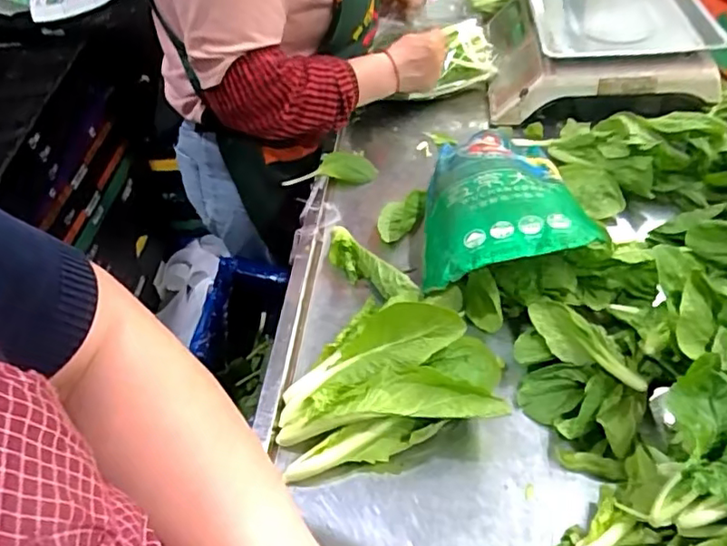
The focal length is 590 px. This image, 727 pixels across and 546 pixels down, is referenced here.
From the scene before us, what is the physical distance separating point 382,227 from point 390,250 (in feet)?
0.131

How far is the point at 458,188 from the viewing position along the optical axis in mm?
697

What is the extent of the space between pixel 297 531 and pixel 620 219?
59.8 centimetres

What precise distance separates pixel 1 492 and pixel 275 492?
18.5cm

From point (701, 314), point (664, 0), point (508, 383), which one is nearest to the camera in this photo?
point (701, 314)

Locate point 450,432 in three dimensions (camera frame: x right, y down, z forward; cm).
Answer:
(8.4, 15.3, 56.9)

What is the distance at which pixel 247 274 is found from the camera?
1.076m

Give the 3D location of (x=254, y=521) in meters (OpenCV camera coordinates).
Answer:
(-0.060, 0.137, 0.327)

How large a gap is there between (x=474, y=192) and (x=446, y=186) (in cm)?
5.6

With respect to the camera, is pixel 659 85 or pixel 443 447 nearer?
pixel 443 447

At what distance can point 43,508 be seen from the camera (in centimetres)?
19.5

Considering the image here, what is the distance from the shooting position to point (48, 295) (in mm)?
290

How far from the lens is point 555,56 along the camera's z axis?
80.8cm

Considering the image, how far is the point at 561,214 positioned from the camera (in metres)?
0.602

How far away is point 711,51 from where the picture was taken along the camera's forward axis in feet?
2.597

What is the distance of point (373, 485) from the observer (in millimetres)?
547

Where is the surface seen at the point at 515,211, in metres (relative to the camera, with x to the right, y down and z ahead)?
(0.159, -0.064, 0.621)

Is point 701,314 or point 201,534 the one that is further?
point 701,314

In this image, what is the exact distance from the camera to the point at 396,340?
23.06 inches

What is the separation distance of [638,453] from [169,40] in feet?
2.590

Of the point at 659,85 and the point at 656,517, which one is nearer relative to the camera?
the point at 656,517

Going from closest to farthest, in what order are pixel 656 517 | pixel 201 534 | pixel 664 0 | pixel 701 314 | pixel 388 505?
pixel 201 534
pixel 656 517
pixel 701 314
pixel 388 505
pixel 664 0

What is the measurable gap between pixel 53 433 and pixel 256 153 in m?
0.729
